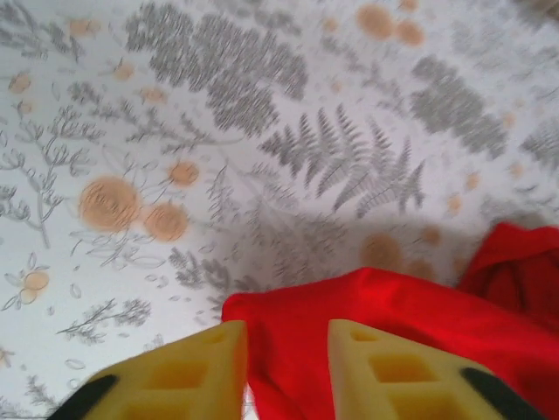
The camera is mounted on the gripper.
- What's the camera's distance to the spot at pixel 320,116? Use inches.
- 11.9 inches
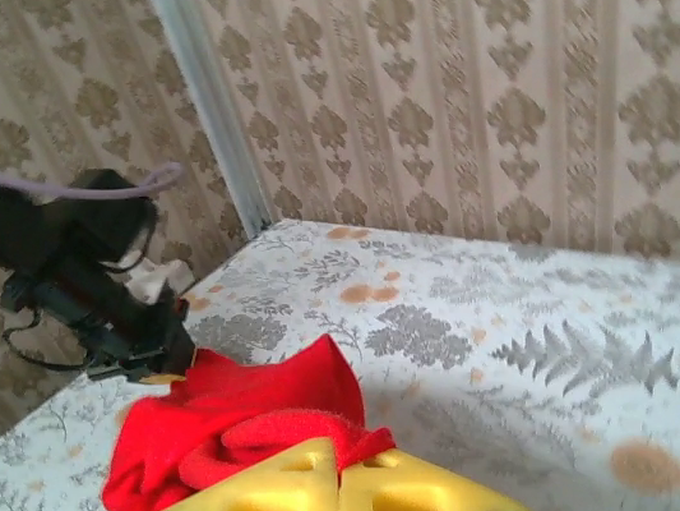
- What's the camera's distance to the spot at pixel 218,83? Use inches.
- 32.9 inches
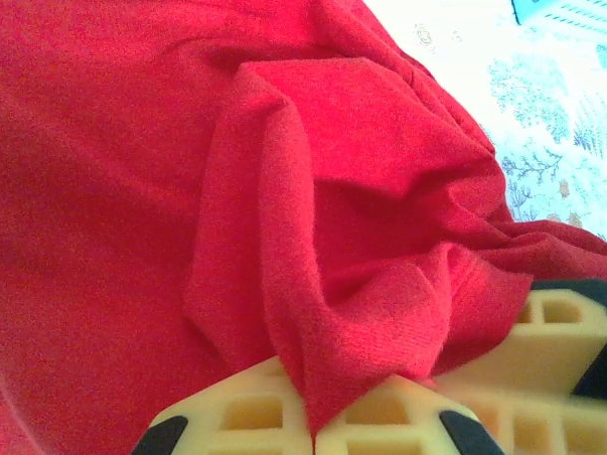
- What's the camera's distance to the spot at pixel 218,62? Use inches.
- 7.8 inches
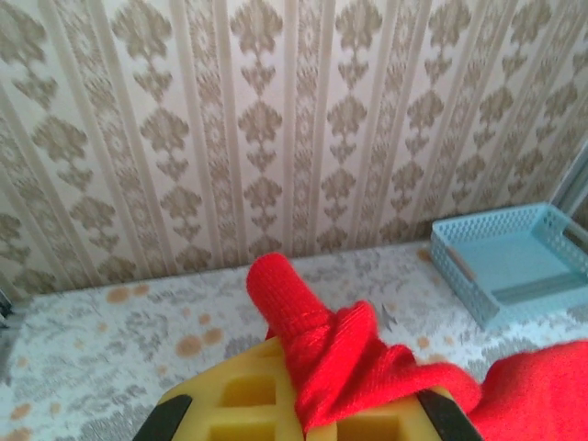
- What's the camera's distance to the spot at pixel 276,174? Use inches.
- 24.4 inches
